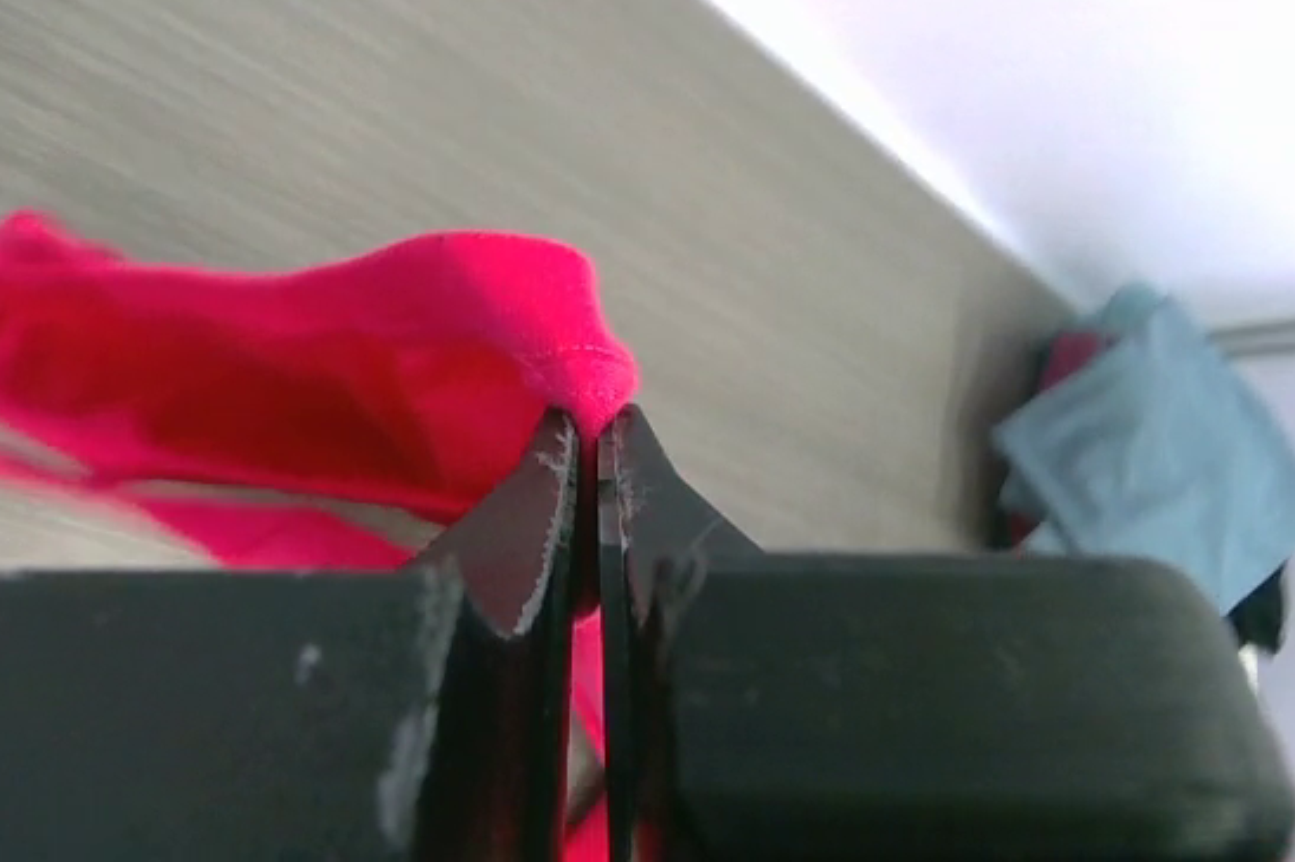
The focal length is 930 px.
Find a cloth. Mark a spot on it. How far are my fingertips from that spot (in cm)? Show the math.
Where the fingertips would meet: at (595, 414), depth ≈ 14.9 cm
Cloth: at (1152, 459), depth ≈ 66.4 cm
Ahead = object depth - fingertip depth = 66.4 - 14.9 = 51.5 cm
Right of the fingertips ≈ 39.0 cm
Down from the fingertips ≈ 9.7 cm
Distance = √(ahead² + right² + down²) = √(51.5² + 39.0² + 9.7²) = 65.3 cm
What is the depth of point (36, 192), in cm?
37.3
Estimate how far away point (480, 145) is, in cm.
50.9
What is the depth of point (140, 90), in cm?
40.5
